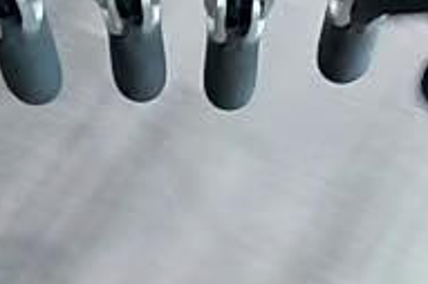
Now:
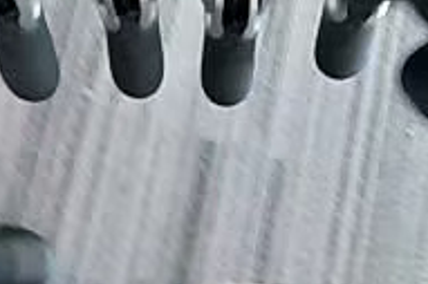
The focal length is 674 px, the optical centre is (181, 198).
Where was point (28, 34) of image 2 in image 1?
on the gripper
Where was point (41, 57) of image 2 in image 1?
on the gripper
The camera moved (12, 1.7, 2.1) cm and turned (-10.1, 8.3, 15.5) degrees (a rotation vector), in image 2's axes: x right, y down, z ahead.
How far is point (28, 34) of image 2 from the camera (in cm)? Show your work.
Match in image 1: it moves with the camera, so can't triangulate
Depth ≈ 15.5 cm
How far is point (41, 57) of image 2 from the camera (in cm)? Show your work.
Match in image 1: it moves with the camera, so can't triangulate
Depth ≈ 16.4 cm
